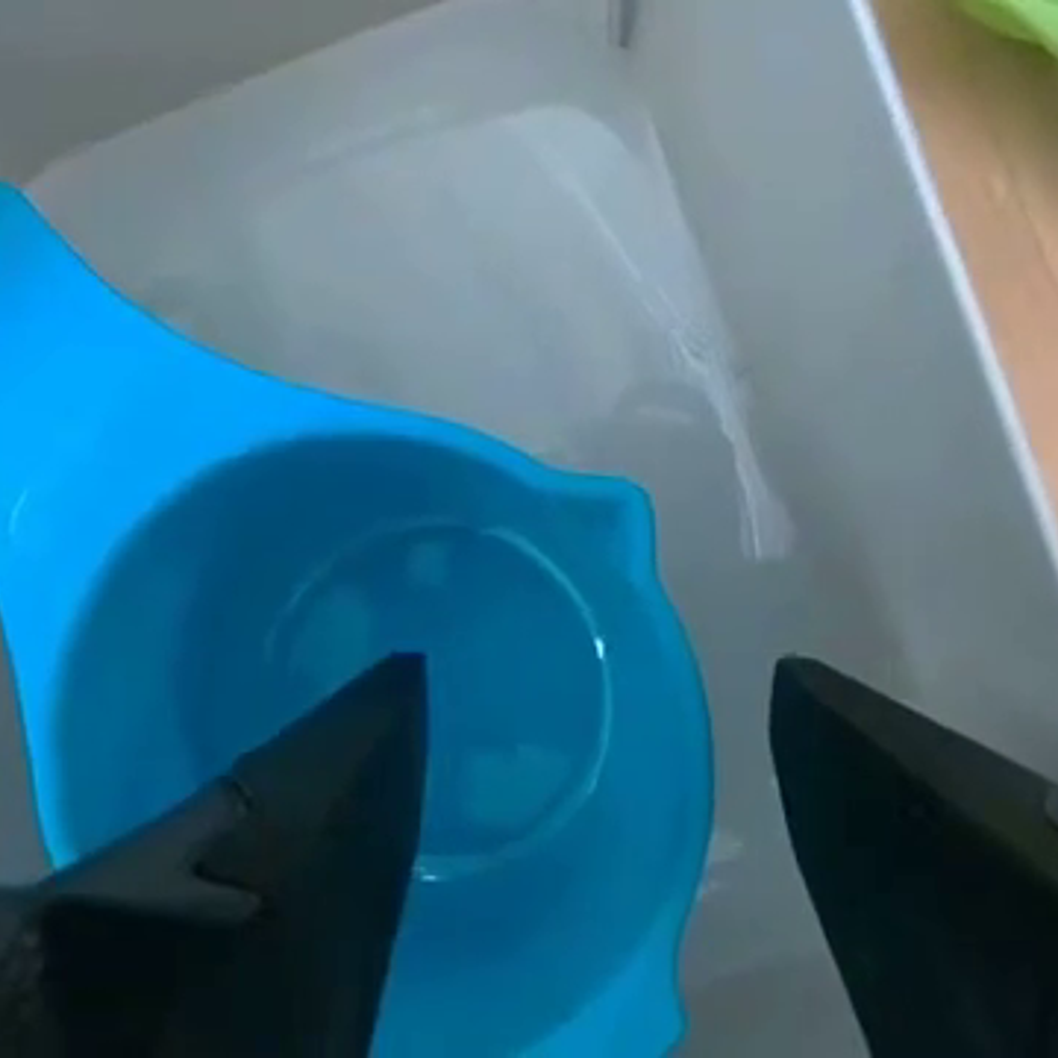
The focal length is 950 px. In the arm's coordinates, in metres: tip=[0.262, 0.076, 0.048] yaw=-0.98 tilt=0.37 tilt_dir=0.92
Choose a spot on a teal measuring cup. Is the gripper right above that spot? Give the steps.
Teal measuring cup: pixel (504, 665)
Where the gripper would land: (623, 644)
Gap right in the image ~ -0.019 m
Gap up in the image ~ -0.004 m
Image right, in the arm's axes = (cos(yaw), sin(yaw)) = (cos(-0.98), sin(-0.98)) = (0.557, -0.830)
Image up, in the arm's axes = (-sin(yaw), cos(yaw)) = (0.830, 0.557)
Move = gap right * image right + gap up * image up = -0.019 * (0.557, -0.830) + (-0.004) * (0.830, 0.557) = (-0.014, 0.014) m
New position = tip + move = (0.262, 0.076) + (-0.014, 0.014) = (0.248, 0.090) m
Length of the move = sqrt((-0.014)**2 + 0.014**2) = 0.01980 m
Lined up (within 0.02 m)? 0.01980 < 0.02, so yes
